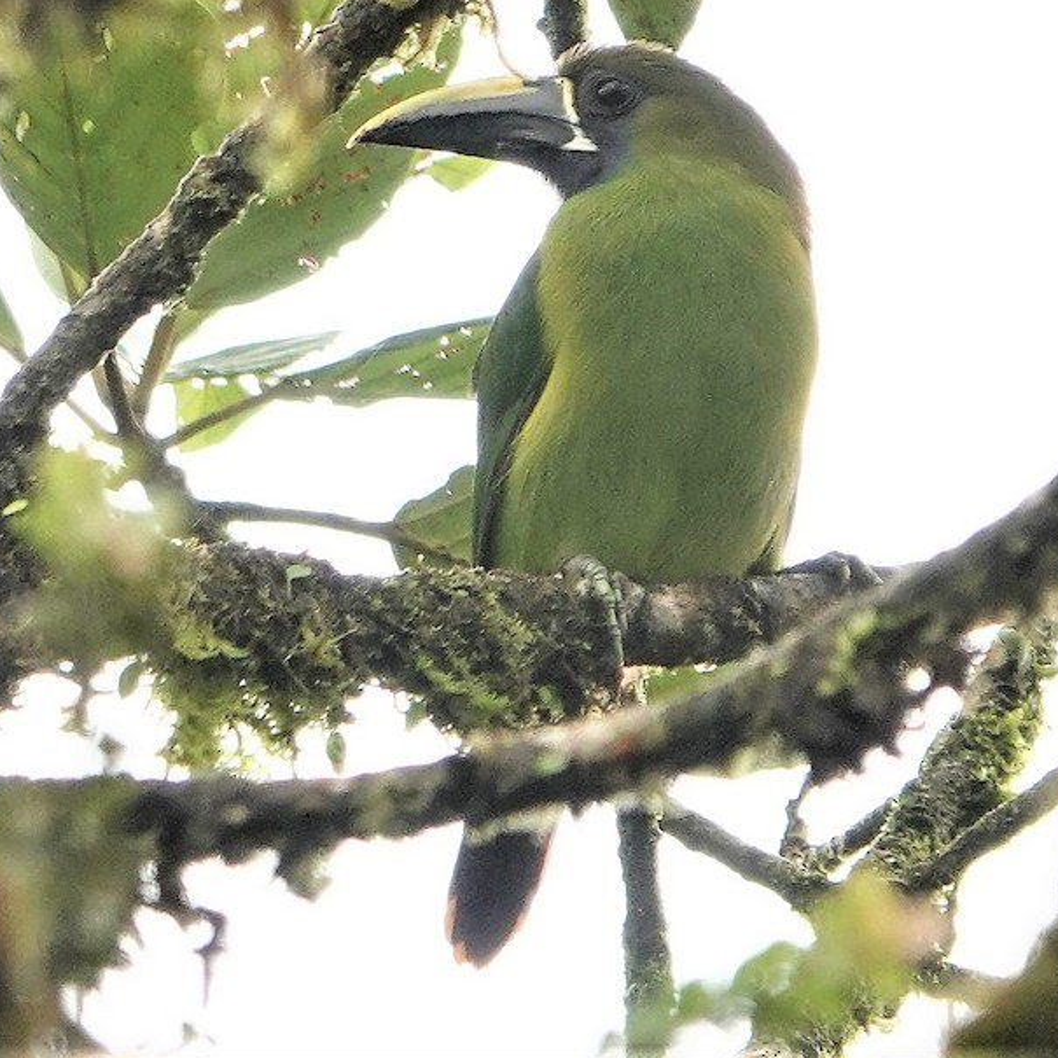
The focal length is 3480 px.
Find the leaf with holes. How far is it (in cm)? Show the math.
Location: (109, 125)
Edge pixels: (32, 233), (196, 0)
Size in pixels = sqrt((196 - 32)**2 + (233 - 0)**2) = 285 px
Physical size ~ 9.0 cm
Depth = focal length * physical size / size in pixels = 3480 * 9.0 / 285 = 109.9 cm
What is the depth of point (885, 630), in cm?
73.2
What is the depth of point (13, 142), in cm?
110.3
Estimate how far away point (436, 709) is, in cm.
106.5
